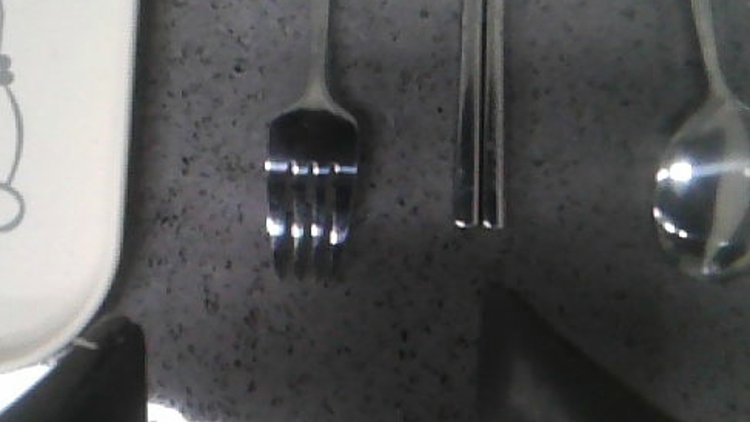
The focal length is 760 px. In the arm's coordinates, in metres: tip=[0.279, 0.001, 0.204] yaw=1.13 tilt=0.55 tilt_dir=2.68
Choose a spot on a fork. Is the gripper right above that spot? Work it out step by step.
Fork: at (313, 139)
Spot straight below the gripper: (316, 341)
Error right in the picture ≈ 0.000 m
Error up in the picture ≈ 0.053 m
Picture right, in the arm's axes = (cos(yaw), sin(yaw)) = (cos(1.13), sin(1.13)) = (0.427, 0.904)
Picture up, in the arm's axes = (-sin(yaw), cos(yaw)) = (-0.904, 0.427)
Move = error right × picture right + error up × picture up = 0.000 × (0.427, 0.904) + 0.053 × (-0.904, 0.427) = (-0.048, 0.023) m
New position = tip + move = (0.279, 0.001) + (-0.048, 0.023) = (0.231, 0.024) m
Length of the move = √((-0.048)² + 0.023²) = 0.053 m
Lined up (within 0.02 m)? 0.053 ≥ 0.02, so no
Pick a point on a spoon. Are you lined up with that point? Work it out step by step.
Spoon: at (719, 193)
Spot straight below the gripper: (316, 341)
Error right in the picture ≈ 0.110 m
Error up in the picture ≈ 0.038 m
Picture right, in the arm's axes = (cos(yaw), sin(yaw)) = (cos(1.13), sin(1.13)) = (0.427, 0.904)
Picture up, in the arm's axes = (-sin(yaw), cos(yaw)) = (-0.904, 0.427)
Move = error right × picture right + error up × picture up = 0.110 × (0.427, 0.904) + 0.038 × (-0.904, 0.427) = (0.013, 0.116) m
New position = tip + move = (0.279, 0.001) + (0.013, 0.116) = (0.292, 0.117) m
Length of the move = √(0.013² + 0.116²) = 0.117 m
Lined up (within 0.02 m)? 0.117 ≥ 0.02, so no
